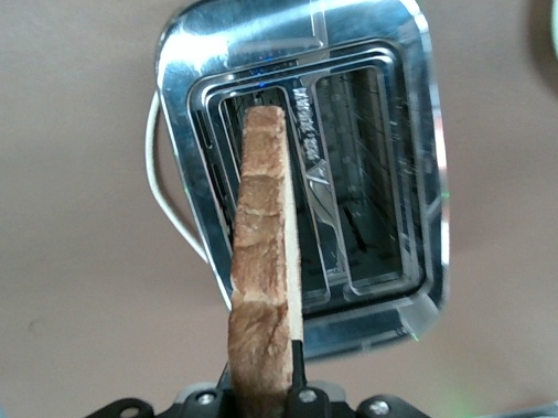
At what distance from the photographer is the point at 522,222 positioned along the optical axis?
466 mm

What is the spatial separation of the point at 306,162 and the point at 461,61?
25.0 cm

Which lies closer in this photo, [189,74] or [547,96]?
[189,74]

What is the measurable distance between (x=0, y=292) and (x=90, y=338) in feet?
0.353

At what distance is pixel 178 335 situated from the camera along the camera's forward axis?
50.7 cm

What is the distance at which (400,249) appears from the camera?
0.894 feet

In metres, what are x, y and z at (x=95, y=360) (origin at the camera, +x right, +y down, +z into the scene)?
(-0.218, 0.180, 0.517)

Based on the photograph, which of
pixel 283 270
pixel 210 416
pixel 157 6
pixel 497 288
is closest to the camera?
pixel 210 416

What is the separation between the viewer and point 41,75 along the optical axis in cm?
39.2

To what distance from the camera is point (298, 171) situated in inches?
9.66

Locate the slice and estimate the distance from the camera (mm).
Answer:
(263, 255), 143 mm

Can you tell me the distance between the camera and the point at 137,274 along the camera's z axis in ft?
1.555

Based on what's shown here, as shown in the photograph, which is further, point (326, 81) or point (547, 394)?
point (547, 394)

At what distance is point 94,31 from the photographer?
0.379m

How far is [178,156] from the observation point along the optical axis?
0.240 m

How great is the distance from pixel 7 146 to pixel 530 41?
0.510 meters

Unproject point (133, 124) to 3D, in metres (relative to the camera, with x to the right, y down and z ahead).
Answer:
(-0.138, -0.081, 0.410)

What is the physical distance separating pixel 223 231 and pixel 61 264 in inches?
11.61
